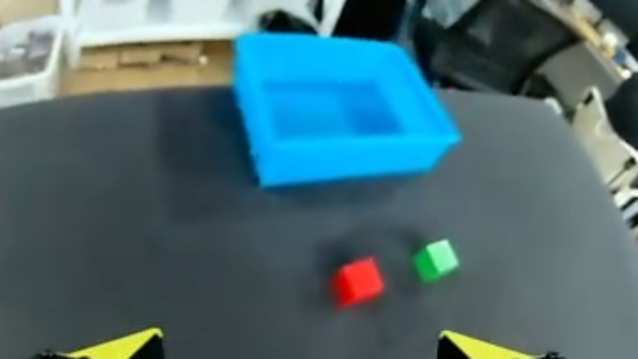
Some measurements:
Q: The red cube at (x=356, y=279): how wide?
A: Close to 4.7 centimeters.
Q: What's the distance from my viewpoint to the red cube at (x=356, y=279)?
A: It's about 31.4 centimeters away.
